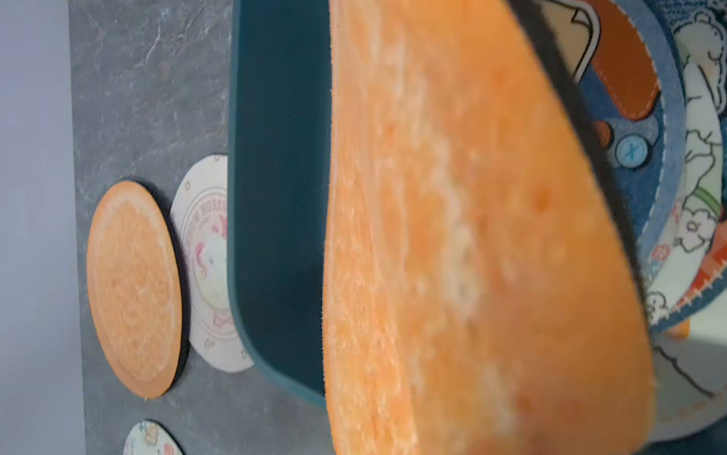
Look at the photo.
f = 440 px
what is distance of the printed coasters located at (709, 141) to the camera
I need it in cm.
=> approximately 15.2 cm
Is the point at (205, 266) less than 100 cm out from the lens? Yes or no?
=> yes
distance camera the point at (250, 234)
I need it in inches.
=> approximately 11.1 in
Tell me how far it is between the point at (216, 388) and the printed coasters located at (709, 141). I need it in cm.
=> approximately 43.2 cm
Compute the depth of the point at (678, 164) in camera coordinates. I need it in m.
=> approximately 0.156 m
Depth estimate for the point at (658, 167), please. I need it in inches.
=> approximately 6.3 in
